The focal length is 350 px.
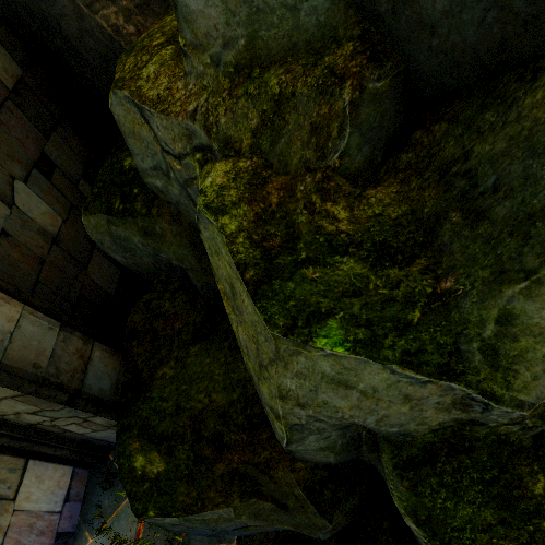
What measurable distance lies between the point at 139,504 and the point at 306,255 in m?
2.59

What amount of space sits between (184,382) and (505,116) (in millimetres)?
2954

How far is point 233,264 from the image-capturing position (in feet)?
6.31

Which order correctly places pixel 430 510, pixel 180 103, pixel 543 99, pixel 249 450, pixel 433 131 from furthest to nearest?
pixel 249 450
pixel 180 103
pixel 433 131
pixel 430 510
pixel 543 99

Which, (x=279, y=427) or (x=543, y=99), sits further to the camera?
(x=279, y=427)

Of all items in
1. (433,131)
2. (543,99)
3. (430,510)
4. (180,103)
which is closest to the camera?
(543,99)

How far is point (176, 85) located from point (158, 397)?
2491 mm

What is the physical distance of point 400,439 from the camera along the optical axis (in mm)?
1783

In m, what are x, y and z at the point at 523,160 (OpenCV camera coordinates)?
(1.00, -0.44, 1.42)

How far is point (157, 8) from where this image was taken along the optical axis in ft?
10.9

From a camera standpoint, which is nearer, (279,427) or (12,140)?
(279,427)

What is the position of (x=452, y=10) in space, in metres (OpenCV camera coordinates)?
(0.75, -1.08, 1.54)

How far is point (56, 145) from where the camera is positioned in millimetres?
5266

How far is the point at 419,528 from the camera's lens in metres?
1.61

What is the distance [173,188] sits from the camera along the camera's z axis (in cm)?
304

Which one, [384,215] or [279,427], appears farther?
[279,427]

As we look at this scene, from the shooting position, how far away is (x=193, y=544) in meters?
3.55

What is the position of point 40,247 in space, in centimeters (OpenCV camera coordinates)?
(-293, -29, 454)

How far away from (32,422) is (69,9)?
3.77m

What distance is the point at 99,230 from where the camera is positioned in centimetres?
400

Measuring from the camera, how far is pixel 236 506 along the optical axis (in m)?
2.76

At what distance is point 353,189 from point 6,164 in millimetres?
4428

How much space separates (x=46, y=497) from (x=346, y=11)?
5.12 m
